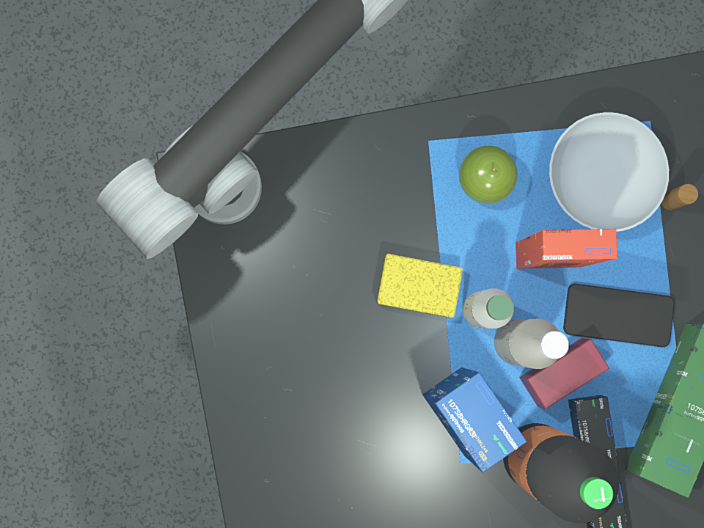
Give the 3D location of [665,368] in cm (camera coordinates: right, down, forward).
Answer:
(41.8, 13.9, 138.0)

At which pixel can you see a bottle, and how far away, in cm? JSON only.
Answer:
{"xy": [488, 309], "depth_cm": 122.2}

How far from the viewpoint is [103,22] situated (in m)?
2.028

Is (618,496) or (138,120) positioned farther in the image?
(138,120)

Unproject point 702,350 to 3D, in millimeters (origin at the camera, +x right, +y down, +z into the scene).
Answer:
(447, 110, 1318)

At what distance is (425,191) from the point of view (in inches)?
54.65

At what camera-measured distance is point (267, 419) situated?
1363mm

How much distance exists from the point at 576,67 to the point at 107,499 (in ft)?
4.068

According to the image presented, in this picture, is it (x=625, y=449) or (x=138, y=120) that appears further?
(x=138, y=120)

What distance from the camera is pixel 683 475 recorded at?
4.288ft

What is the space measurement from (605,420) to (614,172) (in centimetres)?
33.1

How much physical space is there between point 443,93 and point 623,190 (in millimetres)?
715

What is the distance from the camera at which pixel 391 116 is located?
1393 millimetres

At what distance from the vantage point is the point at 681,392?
131.4 centimetres

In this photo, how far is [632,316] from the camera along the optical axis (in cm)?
137.5

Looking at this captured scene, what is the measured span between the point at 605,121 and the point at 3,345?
1226mm

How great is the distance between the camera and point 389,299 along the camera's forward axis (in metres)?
1.345

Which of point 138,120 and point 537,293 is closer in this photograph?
point 537,293
